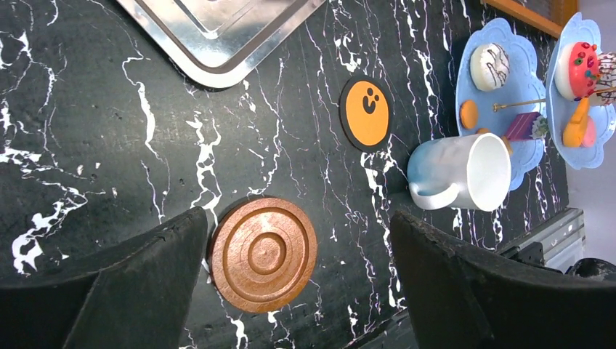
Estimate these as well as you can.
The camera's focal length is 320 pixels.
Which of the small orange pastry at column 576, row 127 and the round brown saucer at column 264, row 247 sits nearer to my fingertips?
round brown saucer
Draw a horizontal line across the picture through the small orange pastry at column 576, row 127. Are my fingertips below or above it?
below
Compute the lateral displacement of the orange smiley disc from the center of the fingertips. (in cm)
7.8 right
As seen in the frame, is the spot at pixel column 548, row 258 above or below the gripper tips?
below
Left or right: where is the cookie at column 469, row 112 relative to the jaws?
right
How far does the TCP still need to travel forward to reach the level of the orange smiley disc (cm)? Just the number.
22.1
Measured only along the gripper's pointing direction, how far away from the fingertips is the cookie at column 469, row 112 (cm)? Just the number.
28.3
